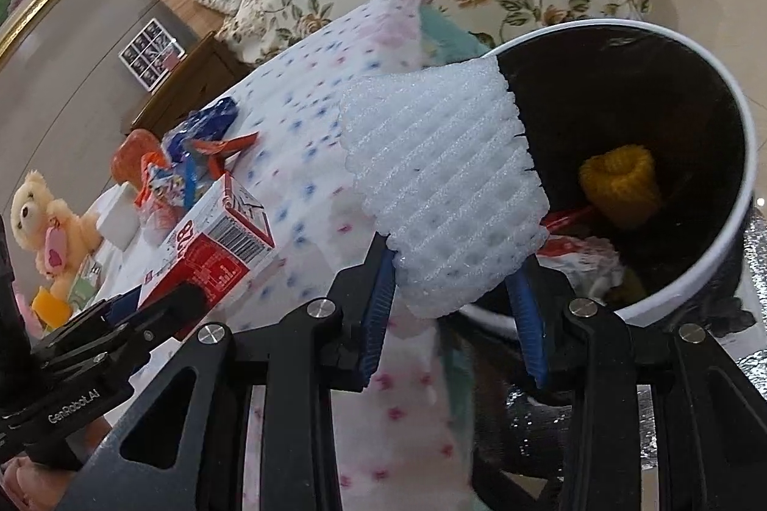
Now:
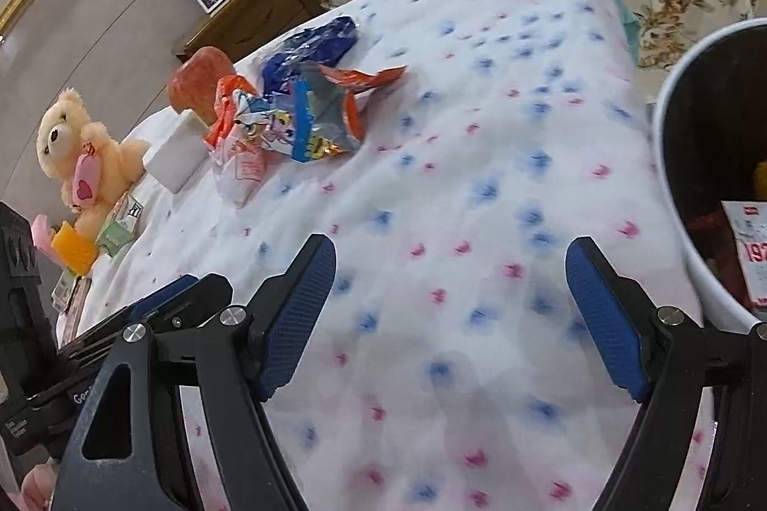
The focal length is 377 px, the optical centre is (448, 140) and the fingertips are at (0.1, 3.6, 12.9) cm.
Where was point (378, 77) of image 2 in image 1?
[229, 145]
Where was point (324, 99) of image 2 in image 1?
[204, 164]
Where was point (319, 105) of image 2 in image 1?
[201, 169]
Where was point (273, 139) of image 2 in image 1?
[173, 197]
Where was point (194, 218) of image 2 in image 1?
[135, 265]
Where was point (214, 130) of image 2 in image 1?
[140, 195]
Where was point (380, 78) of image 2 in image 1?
[233, 145]
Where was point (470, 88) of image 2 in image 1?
[287, 144]
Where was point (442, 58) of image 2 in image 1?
[279, 123]
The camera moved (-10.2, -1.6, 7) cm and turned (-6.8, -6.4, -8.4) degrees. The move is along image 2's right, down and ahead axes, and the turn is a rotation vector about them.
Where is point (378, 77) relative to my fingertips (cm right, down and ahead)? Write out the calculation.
Same point in image 1: (229, 145)
Lens distortion: too large to triangulate
Depth ≈ 24.3 cm
Right of the camera = (x − centre x) × depth / focal length = (378 − 448) × 24.3 / 377 = -4.5 cm
Down from the camera = (y − centre y) × depth / focal length = (77 − 140) × 24.3 / 377 = -4.1 cm
Offset = (right, down, depth) − fingertips = (-4.5, -4.1, 24.3) − (0.1, 3.6, 12.9) = (-4.6, -7.7, 11.4) cm
Between the fingers? no
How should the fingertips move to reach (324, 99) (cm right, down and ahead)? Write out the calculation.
Same point in image 1: (204, 164)
Lens distortion: too large to triangulate
Depth ≈ 21.7 cm
Right of the camera ≈ -7.4 cm
Down from the camera ≈ -2.5 cm
Offset = (right, down, depth) − fingertips = (-7.4, -2.5, 21.7) − (0.1, 3.6, 12.9) = (-7.5, -6.1, 8.8) cm
Between the fingers? no
